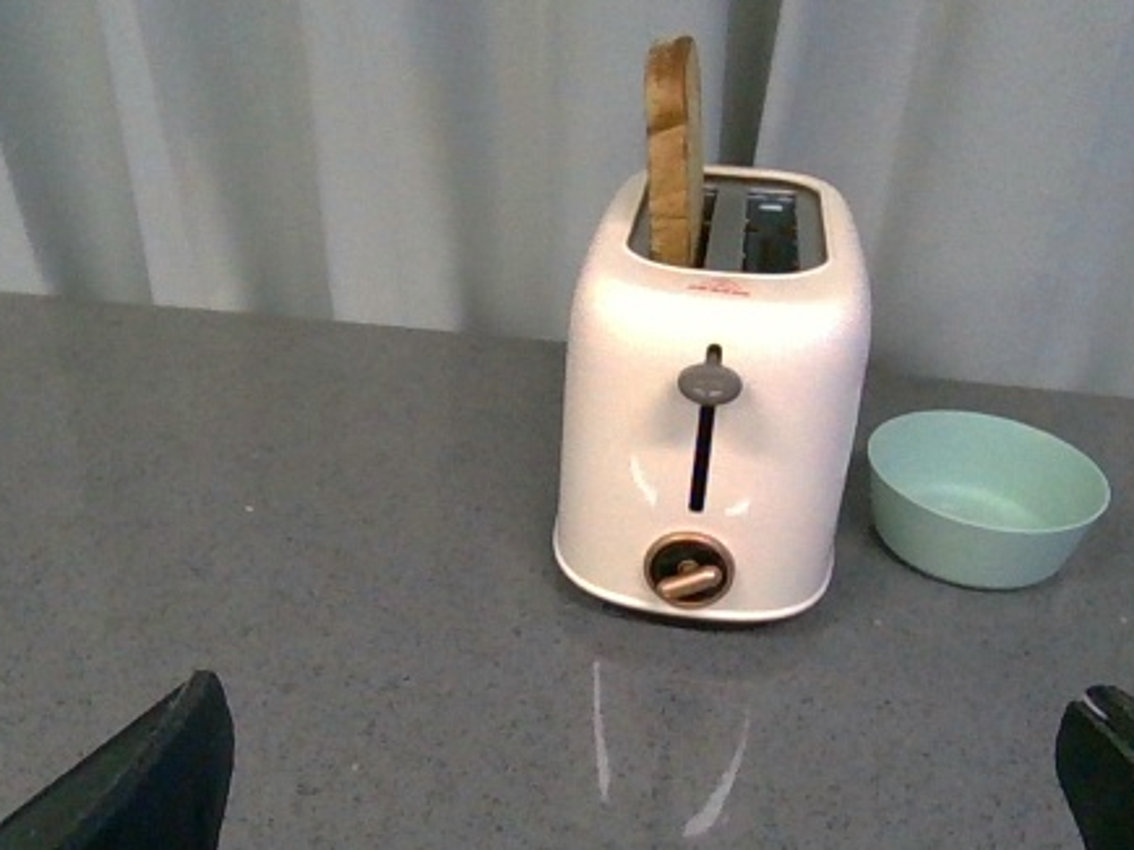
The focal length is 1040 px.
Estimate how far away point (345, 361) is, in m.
0.744
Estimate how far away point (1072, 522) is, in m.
0.532
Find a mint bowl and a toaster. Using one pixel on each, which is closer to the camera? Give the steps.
Mint bowl: at (989, 533), depth ≈ 49.2 cm
Toaster: at (715, 371), depth ≈ 38.9 cm
Depths: 38.9 < 49.2
Closer: toaster
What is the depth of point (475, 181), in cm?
73.2
